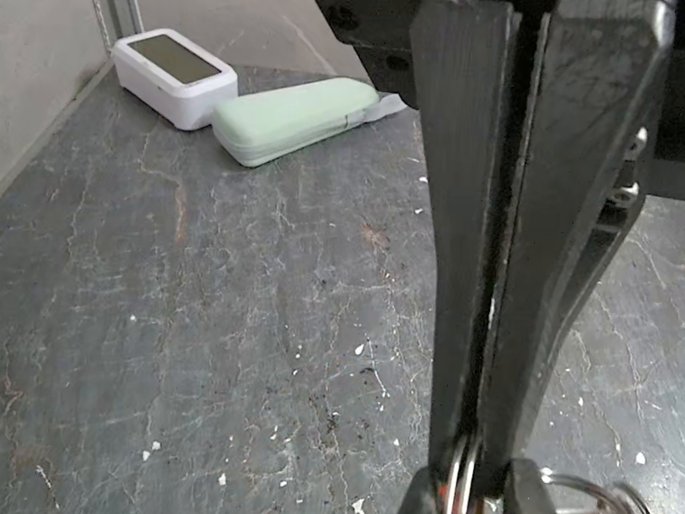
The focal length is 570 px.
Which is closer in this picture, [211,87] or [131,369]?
[131,369]

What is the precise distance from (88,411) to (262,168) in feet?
0.85

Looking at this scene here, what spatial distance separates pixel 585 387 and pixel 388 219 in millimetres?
235

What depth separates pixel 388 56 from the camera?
0.14 meters

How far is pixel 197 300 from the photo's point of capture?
1.670 feet

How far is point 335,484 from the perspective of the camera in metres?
0.41

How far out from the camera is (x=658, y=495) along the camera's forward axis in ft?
1.25

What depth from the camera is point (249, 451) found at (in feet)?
1.39

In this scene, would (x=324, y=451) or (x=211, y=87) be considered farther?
(x=211, y=87)

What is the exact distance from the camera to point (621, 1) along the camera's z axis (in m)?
0.08

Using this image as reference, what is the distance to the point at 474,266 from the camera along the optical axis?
0.307ft

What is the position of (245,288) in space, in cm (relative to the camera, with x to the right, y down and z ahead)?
(-7.5, 2.1, 51.5)

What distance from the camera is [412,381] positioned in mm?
450

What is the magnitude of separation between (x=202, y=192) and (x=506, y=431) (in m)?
0.53

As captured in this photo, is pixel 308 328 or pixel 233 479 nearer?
pixel 233 479

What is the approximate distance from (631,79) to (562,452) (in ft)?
1.25

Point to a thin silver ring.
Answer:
(460,490)

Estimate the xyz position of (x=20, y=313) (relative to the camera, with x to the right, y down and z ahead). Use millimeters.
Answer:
(-234, 35, 508)
